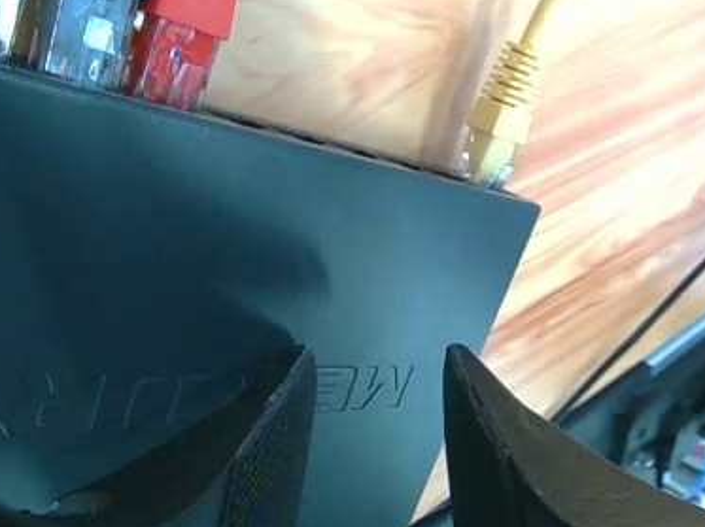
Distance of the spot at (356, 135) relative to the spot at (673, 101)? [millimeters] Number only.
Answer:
140
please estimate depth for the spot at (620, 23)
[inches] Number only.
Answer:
8.2
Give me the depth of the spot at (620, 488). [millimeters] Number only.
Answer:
81
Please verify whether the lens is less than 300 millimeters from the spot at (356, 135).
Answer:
Yes.
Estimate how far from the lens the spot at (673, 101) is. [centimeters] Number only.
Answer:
24.7
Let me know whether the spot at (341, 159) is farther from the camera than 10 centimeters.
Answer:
Yes.
